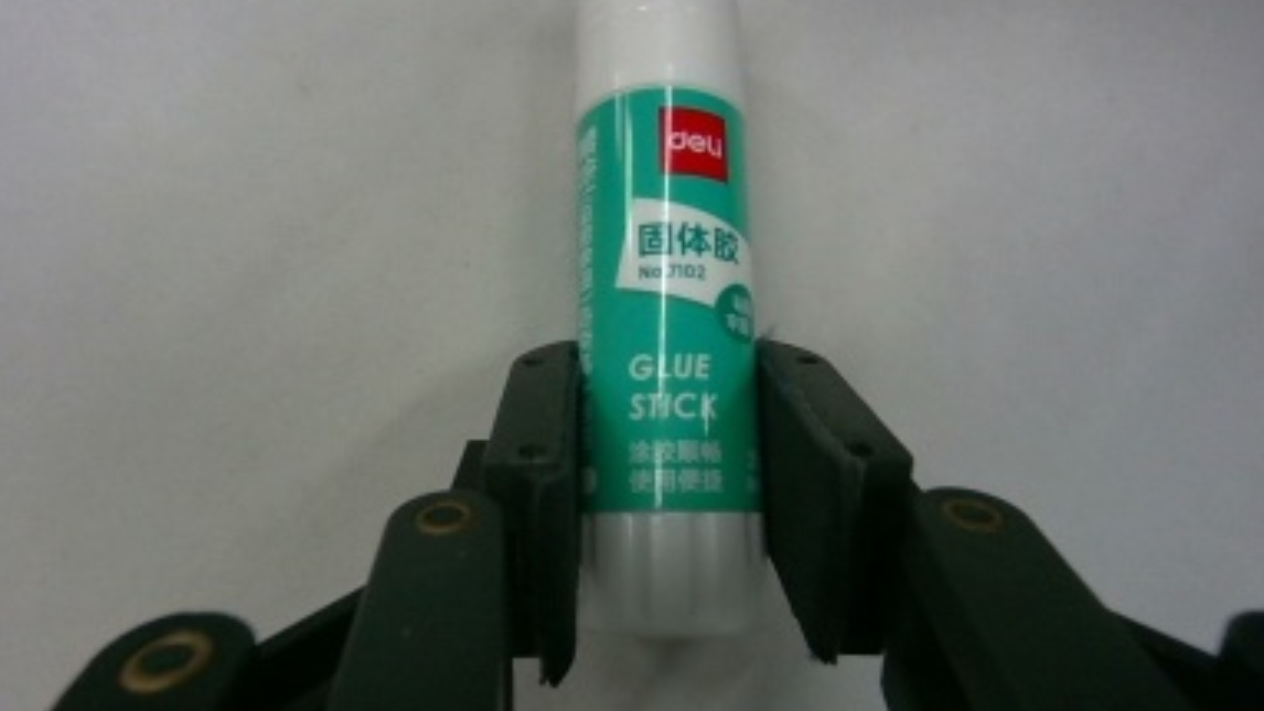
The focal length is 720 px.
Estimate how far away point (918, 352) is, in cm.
11.8
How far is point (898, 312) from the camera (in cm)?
12.0
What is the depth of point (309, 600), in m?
0.11
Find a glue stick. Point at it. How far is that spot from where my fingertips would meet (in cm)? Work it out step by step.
Where the fingertips would meet: at (666, 398), depth ≈ 11.4 cm
Glue stick: at (670, 471), depth ≈ 7.6 cm
Ahead = object depth - fingertip depth = 7.6 - 11.4 = -3.8 cm
Right of the fingertips ≈ -0.3 cm
Down from the fingertips ≈ 0.5 cm
Straight-line distance = sqrt(ahead^2 + right^2 + down^2) = sqrt((-3.8)^2 + (-0.3)^2 + 0.5^2) = 3.8 cm
